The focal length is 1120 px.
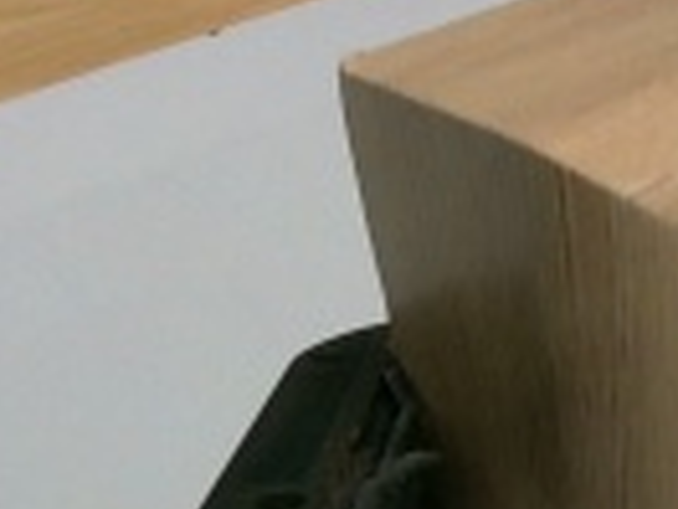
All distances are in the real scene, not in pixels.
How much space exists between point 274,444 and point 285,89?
218 mm

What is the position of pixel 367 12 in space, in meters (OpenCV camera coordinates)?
(0.009, -0.065, 0.317)

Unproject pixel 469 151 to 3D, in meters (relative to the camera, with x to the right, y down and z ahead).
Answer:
(0.008, -0.006, 0.071)

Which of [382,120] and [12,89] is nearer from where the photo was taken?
[382,120]

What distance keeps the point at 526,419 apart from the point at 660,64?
2.5 cm

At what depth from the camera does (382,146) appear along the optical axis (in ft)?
0.268

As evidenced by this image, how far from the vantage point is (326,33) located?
31.1cm

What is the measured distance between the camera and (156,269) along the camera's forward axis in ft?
0.800

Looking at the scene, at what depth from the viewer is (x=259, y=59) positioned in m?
0.302

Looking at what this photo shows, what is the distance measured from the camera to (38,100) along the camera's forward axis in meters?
0.293

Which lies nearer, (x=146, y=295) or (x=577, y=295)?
(x=577, y=295)

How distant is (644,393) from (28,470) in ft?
0.529

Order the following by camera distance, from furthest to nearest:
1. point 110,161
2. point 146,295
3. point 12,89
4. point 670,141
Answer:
point 12,89 > point 110,161 > point 146,295 > point 670,141

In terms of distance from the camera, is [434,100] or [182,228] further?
[182,228]

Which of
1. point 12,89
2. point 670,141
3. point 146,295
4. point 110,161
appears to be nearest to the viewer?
point 670,141

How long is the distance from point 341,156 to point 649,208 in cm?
20.9

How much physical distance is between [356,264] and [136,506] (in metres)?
0.071

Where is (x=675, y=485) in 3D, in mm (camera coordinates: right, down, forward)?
(21, 15, 68)

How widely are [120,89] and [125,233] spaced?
5.5 cm

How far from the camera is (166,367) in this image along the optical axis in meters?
0.222

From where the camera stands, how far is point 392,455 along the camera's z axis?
0.271 ft

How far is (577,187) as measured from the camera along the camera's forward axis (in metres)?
0.063

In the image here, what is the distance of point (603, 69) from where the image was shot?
7.2 cm
